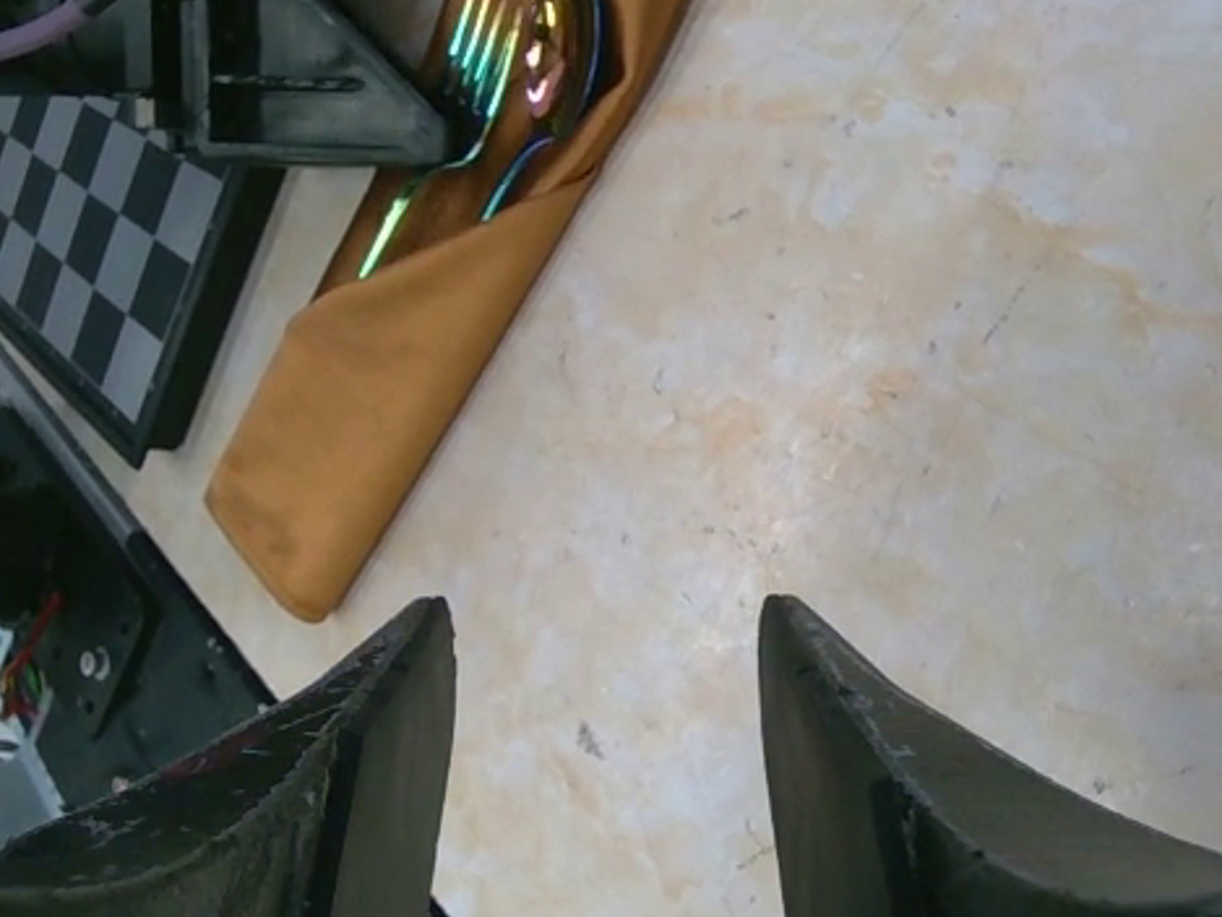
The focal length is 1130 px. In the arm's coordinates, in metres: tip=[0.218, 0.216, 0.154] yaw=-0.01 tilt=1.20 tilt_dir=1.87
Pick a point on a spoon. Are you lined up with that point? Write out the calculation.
Spoon: pixel (564, 53)
Spot straight below the gripper: (987, 664)
Gap right in the image ~ -0.106 m
Gap up in the image ~ 0.182 m
Image right, in the arm's axes = (cos(yaw), sin(yaw)) = (cos(-0.01), sin(-0.01)) = (1.000, -0.010)
Image up, in the arm's axes = (-sin(yaw), cos(yaw)) = (0.010, 1.000)
Move = gap right * image right + gap up * image up = -0.106 * (1.000, -0.010) + 0.182 * (0.010, 1.000) = (-0.104, 0.183) m
New position = tip + move = (0.218, 0.216) + (-0.104, 0.183) = (0.114, 0.399) m
Length of the move = sqrt((-0.104)**2 + 0.183**2) = 0.210 m
Lined up (within 0.02 m)? 0.210 >= 0.02, so no
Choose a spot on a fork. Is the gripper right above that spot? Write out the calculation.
Fork: pixel (485, 32)
Spot straight below the gripper: (987, 664)
Gap right in the image ~ -0.146 m
Gap up in the image ~ 0.211 m
Image right, in the arm's axes = (cos(yaw), sin(yaw)) = (cos(-0.01), sin(-0.01)) = (1.000, -0.010)
Image up, in the arm's axes = (-sin(yaw), cos(yaw)) = (0.010, 1.000)
Move = gap right * image right + gap up * image up = -0.146 * (1.000, -0.010) + 0.211 * (0.010, 1.000) = (-0.144, 0.212) m
New position = tip + move = (0.218, 0.216) + (-0.144, 0.212) = (0.074, 0.428) m
Length of the move = sqrt((-0.144)**2 + 0.212**2) = 0.256 m
Lined up (within 0.02 m)? 0.256 >= 0.02, so no
